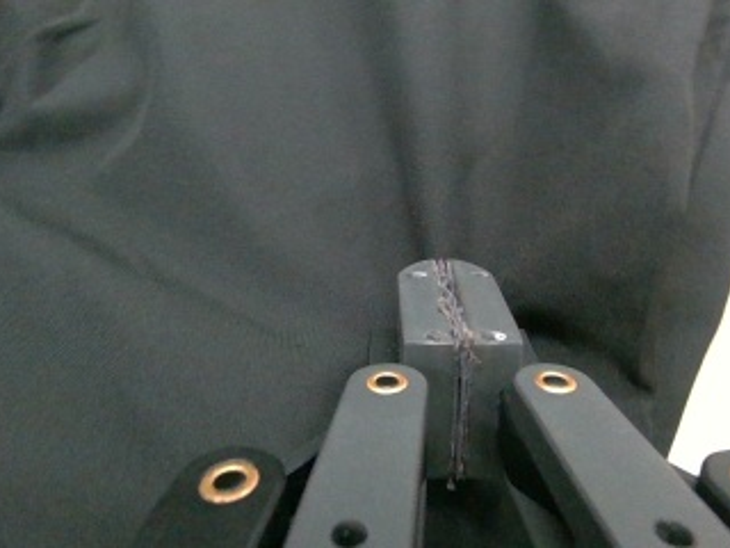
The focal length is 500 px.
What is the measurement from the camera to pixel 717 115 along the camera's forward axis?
0.426ft

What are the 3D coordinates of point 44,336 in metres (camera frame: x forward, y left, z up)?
(0.147, 0.090, -0.018)

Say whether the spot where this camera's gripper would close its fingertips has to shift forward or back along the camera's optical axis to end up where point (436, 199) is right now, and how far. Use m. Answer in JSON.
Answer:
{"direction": "forward", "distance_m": 0.033}

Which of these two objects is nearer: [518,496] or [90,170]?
[518,496]

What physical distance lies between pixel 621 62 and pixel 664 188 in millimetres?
39

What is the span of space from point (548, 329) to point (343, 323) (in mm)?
55

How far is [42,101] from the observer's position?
0.20 meters

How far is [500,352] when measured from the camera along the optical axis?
0.08 meters

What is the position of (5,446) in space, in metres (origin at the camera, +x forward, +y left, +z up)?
(0.121, 0.083, -0.040)

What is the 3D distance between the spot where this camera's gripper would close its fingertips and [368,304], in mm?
34

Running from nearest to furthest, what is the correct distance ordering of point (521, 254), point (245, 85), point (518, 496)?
point (518, 496)
point (521, 254)
point (245, 85)

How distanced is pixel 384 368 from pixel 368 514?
2.8 centimetres

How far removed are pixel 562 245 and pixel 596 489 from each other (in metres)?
0.08

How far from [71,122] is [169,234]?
0.230 ft

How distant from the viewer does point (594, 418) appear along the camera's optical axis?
0.202 feet

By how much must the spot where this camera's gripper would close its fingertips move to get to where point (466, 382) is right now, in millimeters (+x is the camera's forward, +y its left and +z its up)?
(-32, 1, -11)

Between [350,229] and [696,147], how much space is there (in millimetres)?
99

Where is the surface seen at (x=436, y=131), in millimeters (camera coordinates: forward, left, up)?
(152, -22, 44)

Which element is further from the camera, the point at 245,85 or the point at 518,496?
the point at 245,85

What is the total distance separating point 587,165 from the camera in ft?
0.42

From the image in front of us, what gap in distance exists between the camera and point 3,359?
14.1 cm

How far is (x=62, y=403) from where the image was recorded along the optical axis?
0.13 meters

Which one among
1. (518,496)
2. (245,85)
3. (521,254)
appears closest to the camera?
(518,496)

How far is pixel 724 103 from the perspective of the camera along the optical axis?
5.18 inches

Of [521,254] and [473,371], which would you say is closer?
[473,371]

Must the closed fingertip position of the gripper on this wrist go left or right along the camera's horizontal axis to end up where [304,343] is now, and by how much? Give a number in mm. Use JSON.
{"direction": "left", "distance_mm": 33}

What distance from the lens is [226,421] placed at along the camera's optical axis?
0.12 metres
